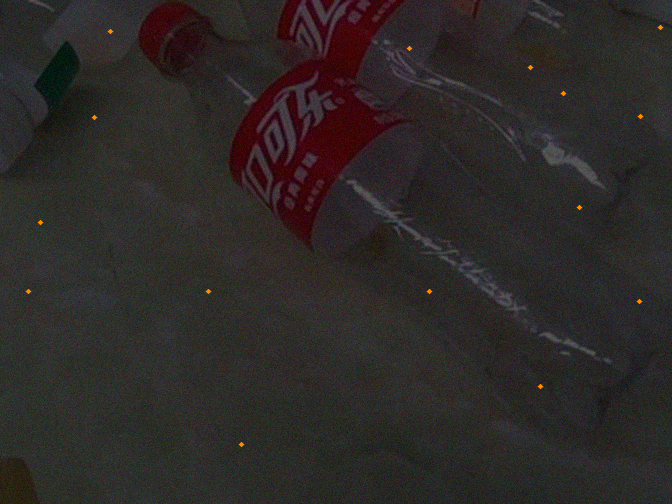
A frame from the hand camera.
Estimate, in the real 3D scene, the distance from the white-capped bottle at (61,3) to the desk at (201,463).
Approximately 19.6cm.
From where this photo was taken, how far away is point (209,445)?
Approximately 27.7cm.
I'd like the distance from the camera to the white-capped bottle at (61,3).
Approximately 32.6cm.
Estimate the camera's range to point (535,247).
Approximately 27.7cm.
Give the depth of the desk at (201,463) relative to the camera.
Approximately 27.4cm.
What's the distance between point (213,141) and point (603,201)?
Approximately 15.1cm.
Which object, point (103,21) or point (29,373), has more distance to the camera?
Point (103,21).
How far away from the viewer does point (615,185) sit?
Approximately 28.6cm.
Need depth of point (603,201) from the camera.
Approximately 28.8cm.
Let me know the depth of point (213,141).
Approximately 30.3cm.
